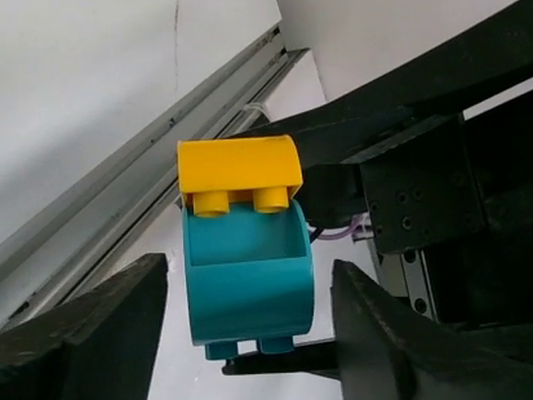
### Checking: how far is the teal brick located at <247, 279> from the smaller yellow brick located at <238, 174>? Measure in cm. Tell me briefly.
The distance is about 2.7 cm.

### How long do you think the smaller yellow brick located at <238, 174> is? Measure in cm. Tell me briefly.
3.2 cm.

### What does the smaller yellow brick located at <238, 174> measure across? Measure in cm. Tell me briefly.
Best guess: 1.7 cm.

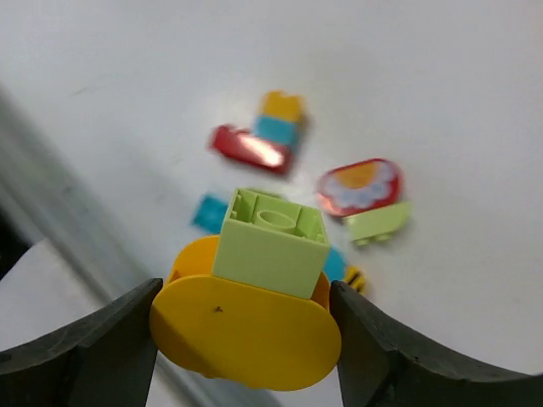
### What does the light-green square brick measure across? Measure in cm. Tell me briefly.
Best guess: 3.1 cm.

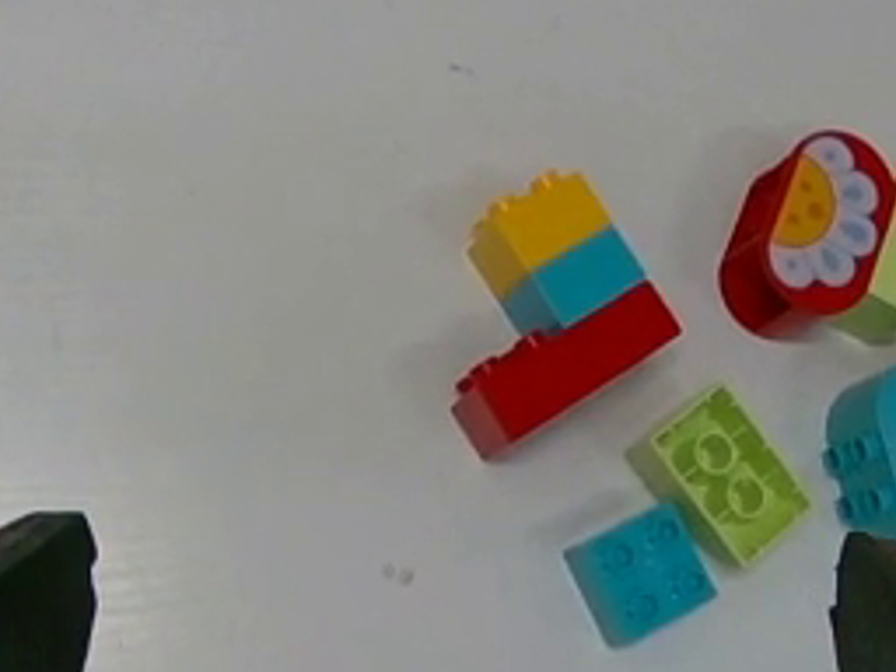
### What does the small blue square located at <638, 575> measure across? Measure in cm. Tell me briefly.
Best guess: 3.6 cm.

